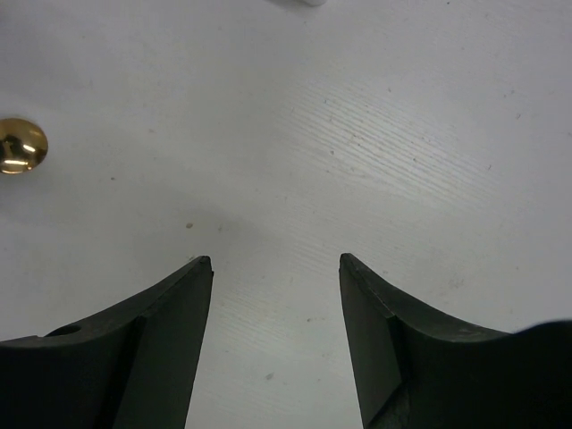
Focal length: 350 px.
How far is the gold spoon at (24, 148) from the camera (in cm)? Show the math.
Physical span ≈ 4.0 cm
Endpoints: (24, 120), (24, 172)
Span in the image = 172 - 120 = 52 px
Distance from the camera = focal length × physical span / span in the image = 350 × 4.0 / 52 = 26.9 cm
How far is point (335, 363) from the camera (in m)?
0.296
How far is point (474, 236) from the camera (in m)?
0.282
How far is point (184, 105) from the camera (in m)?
0.267
